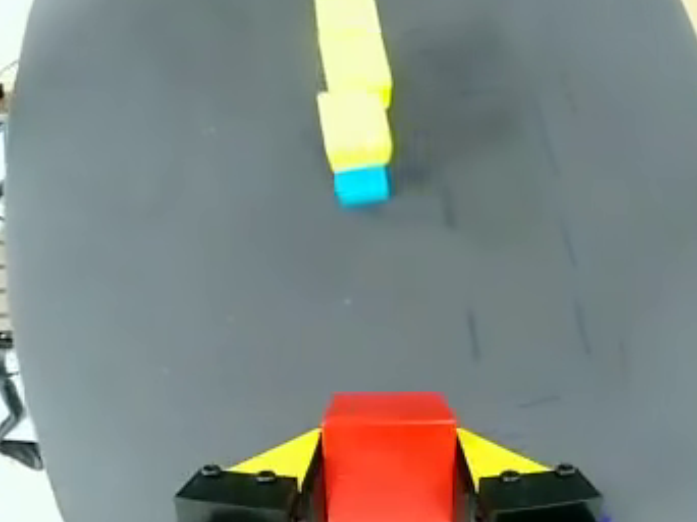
Prompt: Before I do anything, I need to know how wide the yellow cube at pixel 353,119 is. Report lengths in metres. Leave out the unit.
Response: 0.031

Prompt: For this image, determine the depth of the yellow cube at pixel 353,119. Report lengths in metres. Leave out the unit.
Response: 0.196

